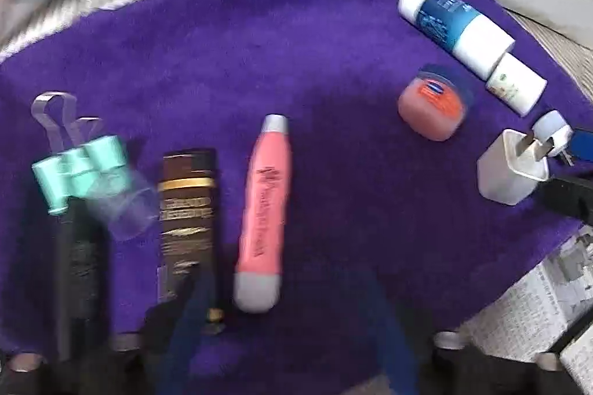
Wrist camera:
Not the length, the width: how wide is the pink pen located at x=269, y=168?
approx. 0.6 inches
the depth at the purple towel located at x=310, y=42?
approx. 8.0 inches
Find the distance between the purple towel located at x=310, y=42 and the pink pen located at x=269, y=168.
approx. 3.9 inches
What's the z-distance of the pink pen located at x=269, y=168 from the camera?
approx. 5.9 inches
